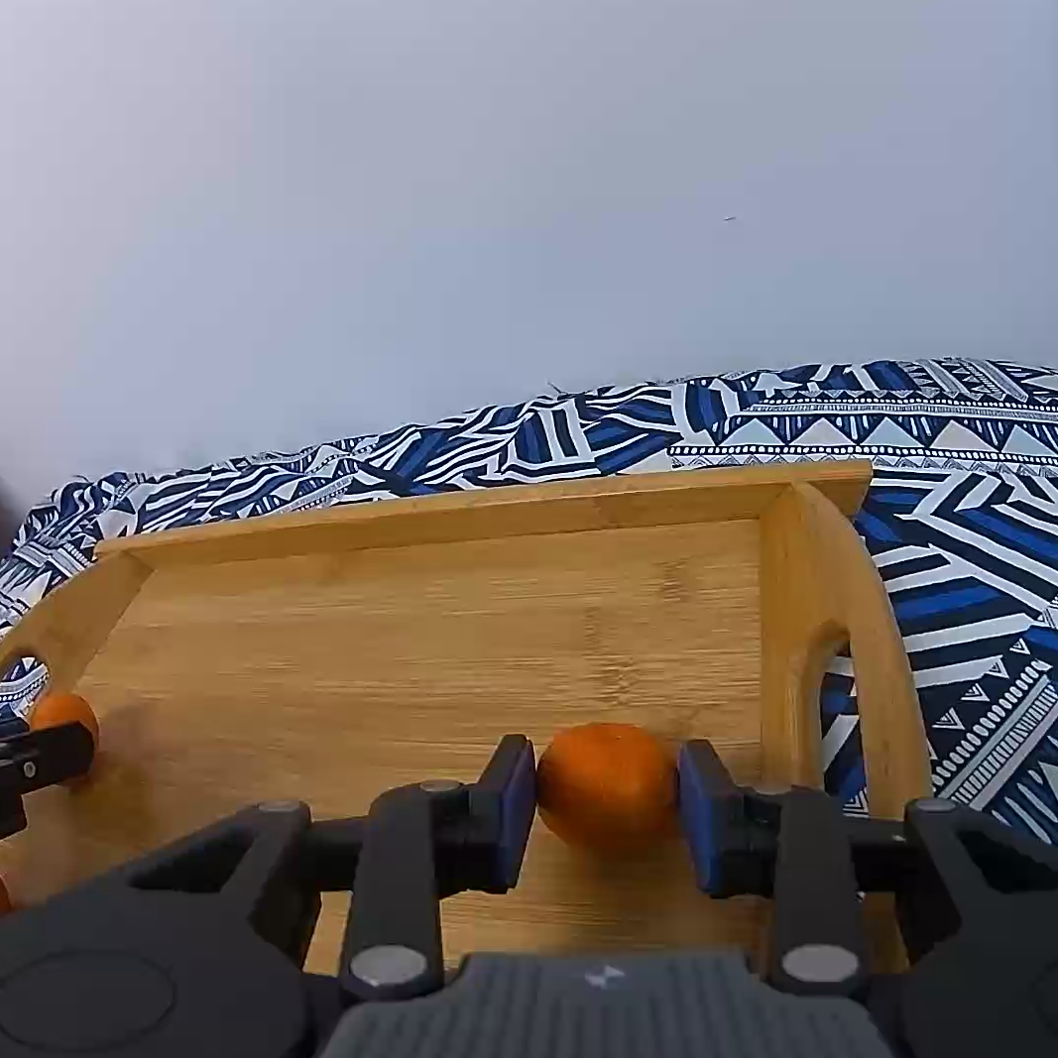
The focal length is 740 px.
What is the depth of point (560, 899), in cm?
16.9
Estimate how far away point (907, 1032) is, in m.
0.046
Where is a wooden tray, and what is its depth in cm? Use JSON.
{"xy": [332, 655], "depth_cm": 25.2}
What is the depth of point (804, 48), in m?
0.311
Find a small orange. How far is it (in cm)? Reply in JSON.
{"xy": [608, 781], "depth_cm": 14.1}
